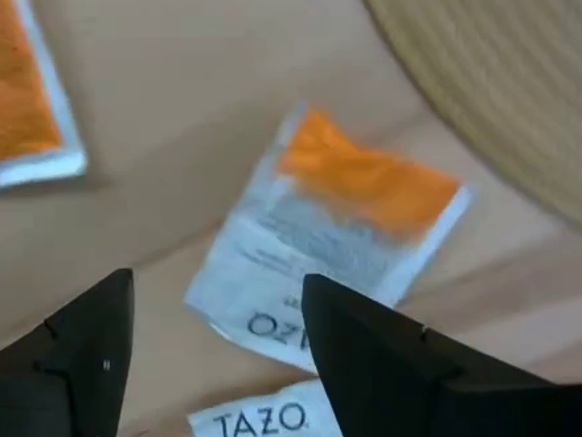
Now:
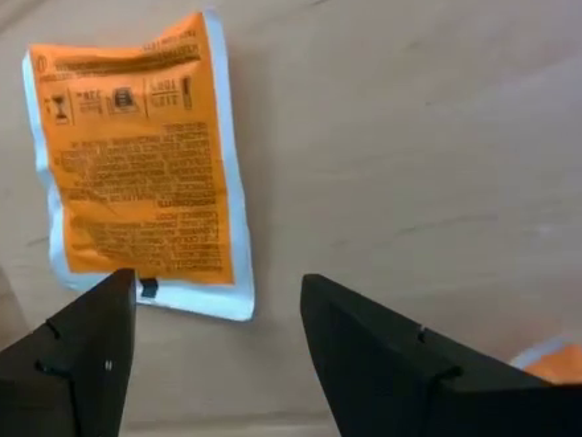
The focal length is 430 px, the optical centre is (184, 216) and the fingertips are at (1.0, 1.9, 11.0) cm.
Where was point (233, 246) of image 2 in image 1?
[54, 107]
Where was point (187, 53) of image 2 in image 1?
out of view
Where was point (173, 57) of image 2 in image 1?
out of view
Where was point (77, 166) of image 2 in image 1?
out of view
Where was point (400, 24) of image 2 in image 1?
out of view
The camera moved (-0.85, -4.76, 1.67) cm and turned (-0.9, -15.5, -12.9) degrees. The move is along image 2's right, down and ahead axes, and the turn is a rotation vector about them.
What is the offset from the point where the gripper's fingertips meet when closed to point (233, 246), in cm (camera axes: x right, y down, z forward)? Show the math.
In image 1: (54, 107)
Lens distortion: small
Corrected for the turn = (54, 107) rotated by (0.9, 15.5, 12.9) degrees = (200, 91)
Parallax in y = 91 − 246 = -155 px
Pixels from centre = 91 − 216 = -125 px
Depth = (focal length × move down − pixels from centre × move ahead) / parallax = (430 × (-4.76) − (-125) × 1.67) / (-155) = (-2046.8 − (-208.75)) / (-155) = -1838.05 / (-155) = 11.9 cm
Right of the camera = (x − centre x) × depth / focal length = (233 − 184) × 11.9 / 430 = 1.4 cm
Down from the camera = (y − centre y) × depth / focal length = (246 − 216) × 11.9 / 430 = 0.8 cm
From the fingertips = (right, down, depth) − fingertips = (1.4, 0.8, 11.9) − (1.0, 1.9, 11.0) = (0.4, -1.1, 0.9) cm
Would the fingertips close on that exact spot? maybe
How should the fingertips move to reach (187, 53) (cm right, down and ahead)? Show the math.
In image 1: out of view, so can't triangulate
Depth ≈ 10.5 cm
Right of the camera = (x − centre x) × depth / focal length = (187 − 184) × 10.5 / 430 = 0.1 cm
Down from the camera = (y − centre y) × depth / focal length = (53 − 216) × 10.5 / 430 = -4.0 cm
From the fingertips = (right, down, depth) − fingertips = (0.1, -4.0, 10.5) − (1.0, 1.9, 11.0) = (-0.9, -5.9, -0.5) cm
Would the fingertips close on that exact spot? no
